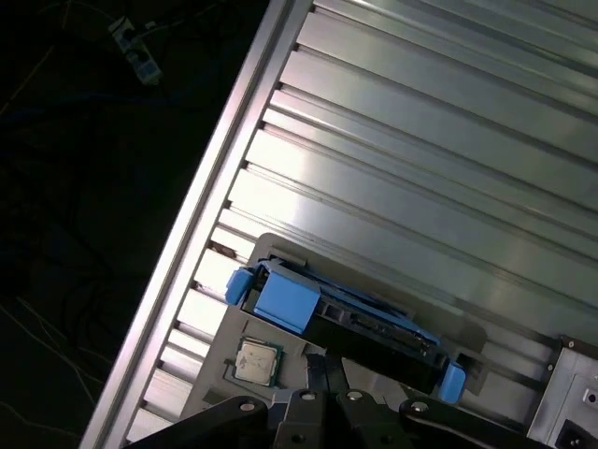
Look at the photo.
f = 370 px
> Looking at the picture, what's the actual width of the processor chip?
3.6 centimeters
